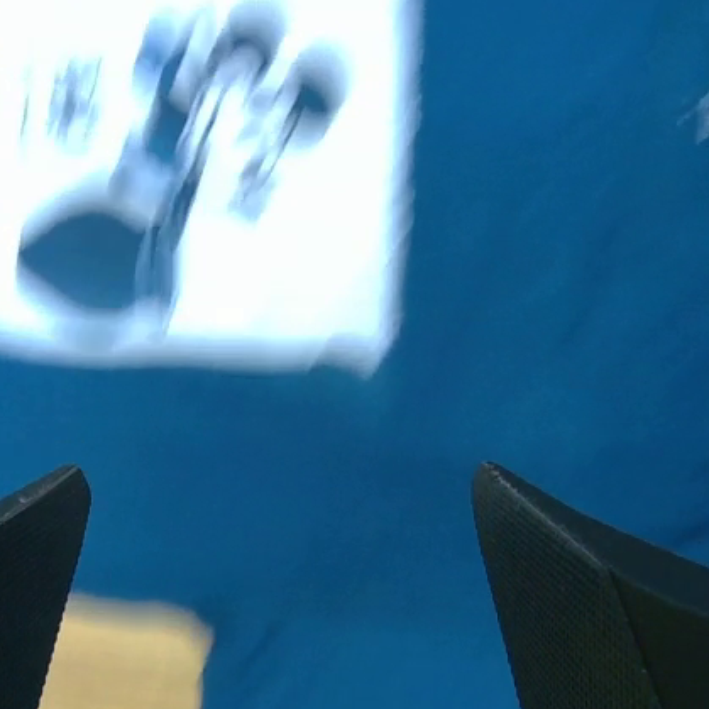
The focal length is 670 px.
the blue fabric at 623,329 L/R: right
